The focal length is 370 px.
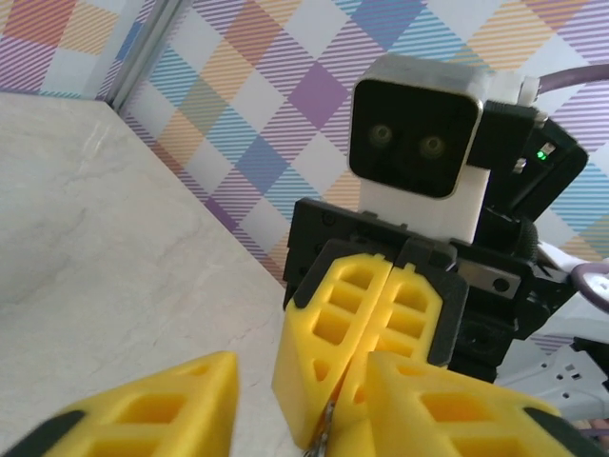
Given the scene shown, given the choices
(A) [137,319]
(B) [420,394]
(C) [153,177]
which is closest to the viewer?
(B) [420,394]

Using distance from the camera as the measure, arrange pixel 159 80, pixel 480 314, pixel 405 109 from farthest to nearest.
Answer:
pixel 159 80
pixel 480 314
pixel 405 109

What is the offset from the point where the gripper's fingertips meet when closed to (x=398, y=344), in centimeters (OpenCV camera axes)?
(2.9, -0.1, 1.9)

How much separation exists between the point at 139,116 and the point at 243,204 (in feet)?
1.013

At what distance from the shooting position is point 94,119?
0.693 m

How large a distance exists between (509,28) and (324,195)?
40.1 cm

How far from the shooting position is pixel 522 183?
0.192m

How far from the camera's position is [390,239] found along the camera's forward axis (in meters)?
0.152

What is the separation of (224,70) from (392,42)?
0.325 metres

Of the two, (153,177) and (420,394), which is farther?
(153,177)

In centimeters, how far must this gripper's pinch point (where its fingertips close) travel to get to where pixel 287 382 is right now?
2.2

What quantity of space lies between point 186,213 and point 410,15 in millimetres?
510

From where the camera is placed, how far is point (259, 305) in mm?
638

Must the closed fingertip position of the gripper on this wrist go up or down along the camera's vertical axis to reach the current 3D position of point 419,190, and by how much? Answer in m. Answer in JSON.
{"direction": "up", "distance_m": 0.050}

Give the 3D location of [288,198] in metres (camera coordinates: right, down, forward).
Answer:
(-0.021, -0.063, 0.756)

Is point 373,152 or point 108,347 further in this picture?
point 108,347

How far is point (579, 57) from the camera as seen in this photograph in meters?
0.552

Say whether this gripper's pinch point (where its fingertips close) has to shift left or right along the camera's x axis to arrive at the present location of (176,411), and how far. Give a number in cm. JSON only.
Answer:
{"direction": "left", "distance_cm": 2.4}

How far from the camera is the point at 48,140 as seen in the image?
57.1cm

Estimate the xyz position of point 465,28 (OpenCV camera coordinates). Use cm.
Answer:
(26.6, -32.1, 58.9)

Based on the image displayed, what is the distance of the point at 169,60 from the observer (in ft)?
2.516

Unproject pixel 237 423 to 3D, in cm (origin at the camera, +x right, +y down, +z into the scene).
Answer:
(-7.5, 23.4, 45.0)

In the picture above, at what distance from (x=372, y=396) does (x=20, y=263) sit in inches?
17.98

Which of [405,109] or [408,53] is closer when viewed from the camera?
[405,109]

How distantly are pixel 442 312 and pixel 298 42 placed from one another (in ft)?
2.196

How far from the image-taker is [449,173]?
0.131 metres

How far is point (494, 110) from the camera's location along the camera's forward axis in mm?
116
